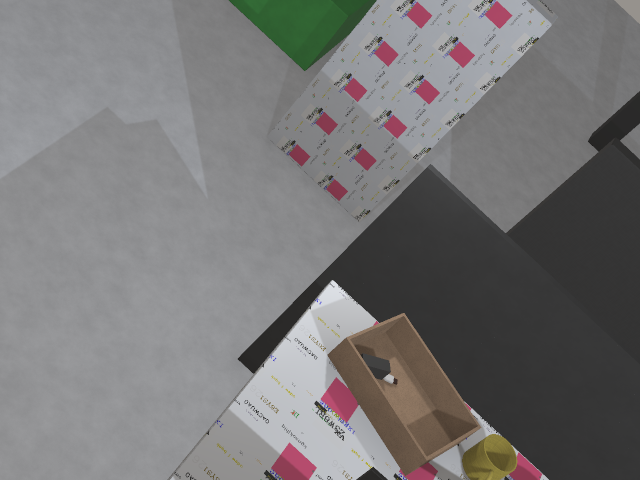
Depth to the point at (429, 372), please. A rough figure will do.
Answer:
2.4 m.
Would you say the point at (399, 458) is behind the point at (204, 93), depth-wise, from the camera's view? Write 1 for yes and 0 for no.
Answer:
0
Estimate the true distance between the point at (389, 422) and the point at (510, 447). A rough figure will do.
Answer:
0.3 m.
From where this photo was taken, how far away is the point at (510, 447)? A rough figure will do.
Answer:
2.4 m.
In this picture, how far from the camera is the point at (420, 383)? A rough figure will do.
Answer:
2.4 m.
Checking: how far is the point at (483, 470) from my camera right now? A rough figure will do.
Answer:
2.3 m.
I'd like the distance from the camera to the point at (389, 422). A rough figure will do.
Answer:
2.2 m.
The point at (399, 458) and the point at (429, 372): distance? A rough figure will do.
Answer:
0.2 m.
